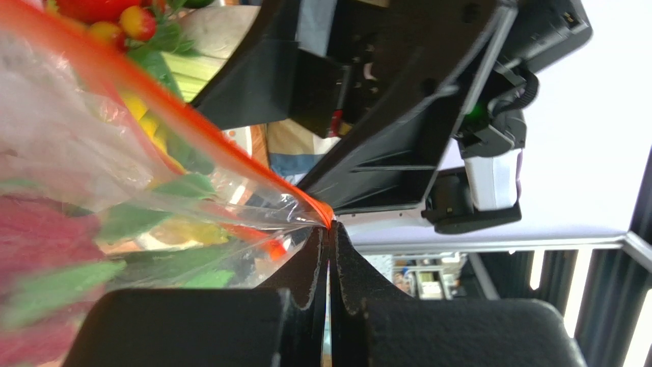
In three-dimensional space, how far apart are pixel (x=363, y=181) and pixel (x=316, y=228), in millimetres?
Around 38 millimetres, point to point.
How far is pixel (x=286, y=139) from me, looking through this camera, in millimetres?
The camera is 728 millimetres from pixel (x=286, y=139).
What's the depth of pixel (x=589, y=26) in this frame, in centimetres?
It's 20 centimetres away.
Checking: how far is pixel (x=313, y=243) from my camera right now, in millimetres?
It's 114 millimetres away.
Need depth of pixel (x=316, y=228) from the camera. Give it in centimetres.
The depth is 13 centimetres.
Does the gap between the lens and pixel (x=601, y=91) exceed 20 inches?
Yes.
